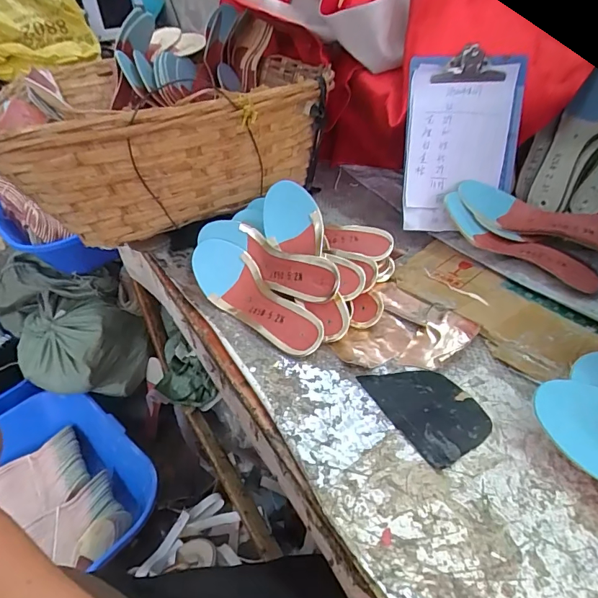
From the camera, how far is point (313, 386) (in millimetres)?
427

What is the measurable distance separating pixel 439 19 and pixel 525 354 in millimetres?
431

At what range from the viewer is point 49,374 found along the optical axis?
1.109 meters

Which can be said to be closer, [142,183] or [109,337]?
[142,183]

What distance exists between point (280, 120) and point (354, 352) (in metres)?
0.296

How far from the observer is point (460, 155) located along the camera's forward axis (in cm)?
56.3

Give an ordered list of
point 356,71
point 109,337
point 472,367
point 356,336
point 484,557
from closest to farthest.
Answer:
point 484,557 → point 472,367 → point 356,336 → point 356,71 → point 109,337

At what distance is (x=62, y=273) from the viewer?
122.5 cm

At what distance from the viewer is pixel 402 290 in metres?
0.525

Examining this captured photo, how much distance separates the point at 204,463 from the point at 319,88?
3.222 feet

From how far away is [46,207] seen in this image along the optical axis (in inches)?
20.91

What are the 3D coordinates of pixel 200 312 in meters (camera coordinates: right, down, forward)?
(-0.119, 0.016, 0.521)

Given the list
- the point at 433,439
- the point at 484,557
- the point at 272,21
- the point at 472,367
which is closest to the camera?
the point at 484,557

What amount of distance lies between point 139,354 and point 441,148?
3.168 ft

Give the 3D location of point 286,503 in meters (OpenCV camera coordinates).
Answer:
(-0.030, 0.492, 1.037)

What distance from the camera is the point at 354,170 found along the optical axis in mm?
797

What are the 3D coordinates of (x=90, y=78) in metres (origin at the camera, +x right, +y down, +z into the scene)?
(-0.456, -0.483, 0.941)

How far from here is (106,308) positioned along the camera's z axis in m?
1.168

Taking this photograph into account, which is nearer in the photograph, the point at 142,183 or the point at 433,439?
the point at 433,439

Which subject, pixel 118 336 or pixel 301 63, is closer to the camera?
pixel 301 63

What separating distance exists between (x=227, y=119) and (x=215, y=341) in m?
0.250

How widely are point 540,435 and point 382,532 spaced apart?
0.540ft

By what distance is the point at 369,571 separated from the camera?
29.7 cm
